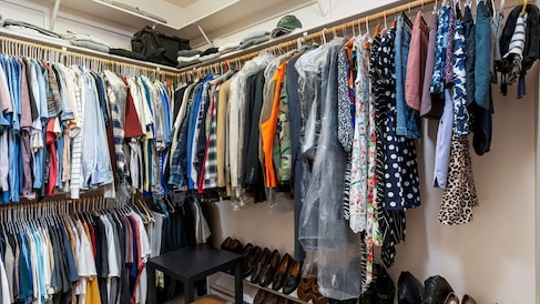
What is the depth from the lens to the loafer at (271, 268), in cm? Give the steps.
Edge pixels: (278, 251), (262, 286)
Physical size across the view ≈ 27.2 cm
Size in pixels = √((278 − 262)² + (286 − 251)²) = 38 px
Focal length ≈ 310 px
Distance from the camera = focal length × physical size ÷ size in pixels = 310 × 27.2 ÷ 38 = 221.9 cm
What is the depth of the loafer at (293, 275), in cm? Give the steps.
Edge pixels: (298, 260), (286, 295)
Physical size across the view ≈ 23.9 cm
Size in pixels = √((298 − 286)² + (295 − 260)²) = 37 px
Distance from the camera = focal length × physical size ÷ size in pixels = 310 × 23.9 ÷ 37 = 200.2 cm
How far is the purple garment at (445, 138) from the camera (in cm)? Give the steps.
Edge pixels: (449, 88), (438, 188)
Physical size across the view ≈ 39.0 cm
Size in pixels = √((449 − 438)² + (188 − 88)²) = 101 px
Distance from the camera = focal length × physical size ÷ size in pixels = 310 × 39.0 ÷ 101 = 119.7 cm
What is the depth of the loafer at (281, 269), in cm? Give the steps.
Edge pixels: (287, 253), (275, 290)
Physical size across the view ≈ 26.5 cm
Size in pixels = √((287 − 275)² + (290 − 253)²) = 39 px
Distance from the camera = focal length × physical size ÷ size in pixels = 310 × 26.5 ÷ 39 = 210.6 cm
